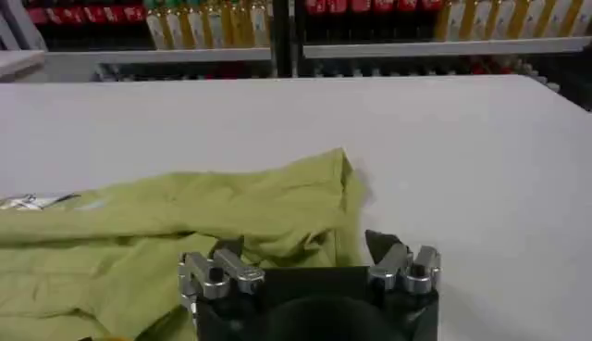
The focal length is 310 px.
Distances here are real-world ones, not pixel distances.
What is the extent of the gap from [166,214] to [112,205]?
2.66 inches

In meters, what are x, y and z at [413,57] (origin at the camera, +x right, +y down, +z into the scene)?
(0.438, -0.455, 1.173)

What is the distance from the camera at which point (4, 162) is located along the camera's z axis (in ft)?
1.266

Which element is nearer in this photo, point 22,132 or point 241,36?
point 22,132

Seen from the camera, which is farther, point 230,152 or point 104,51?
point 104,51

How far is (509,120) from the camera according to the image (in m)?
0.427

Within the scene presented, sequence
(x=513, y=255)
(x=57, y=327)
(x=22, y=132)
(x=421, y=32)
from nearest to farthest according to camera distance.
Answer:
(x=57, y=327) → (x=513, y=255) → (x=22, y=132) → (x=421, y=32)

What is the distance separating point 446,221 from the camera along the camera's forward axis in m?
0.277

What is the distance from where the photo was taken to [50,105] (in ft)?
1.745

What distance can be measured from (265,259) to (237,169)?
0.134m

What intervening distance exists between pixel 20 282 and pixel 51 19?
120.1cm

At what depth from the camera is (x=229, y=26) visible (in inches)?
40.22

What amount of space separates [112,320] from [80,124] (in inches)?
14.79

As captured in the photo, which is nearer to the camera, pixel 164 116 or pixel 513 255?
pixel 513 255

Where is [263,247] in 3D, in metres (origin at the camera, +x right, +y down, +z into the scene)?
(-0.031, 0.059, 0.256)

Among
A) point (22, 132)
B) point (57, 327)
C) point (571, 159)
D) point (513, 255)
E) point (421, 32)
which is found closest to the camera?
point (57, 327)

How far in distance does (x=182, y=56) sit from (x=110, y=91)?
0.543 meters

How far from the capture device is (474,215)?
0.282 m

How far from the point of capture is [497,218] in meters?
0.279

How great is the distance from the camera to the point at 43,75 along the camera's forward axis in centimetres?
89.7

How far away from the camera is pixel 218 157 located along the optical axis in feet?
1.241

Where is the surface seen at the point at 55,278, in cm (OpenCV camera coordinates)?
(-19.4, 8.1, 24.1)

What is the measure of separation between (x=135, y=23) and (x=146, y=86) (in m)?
0.627
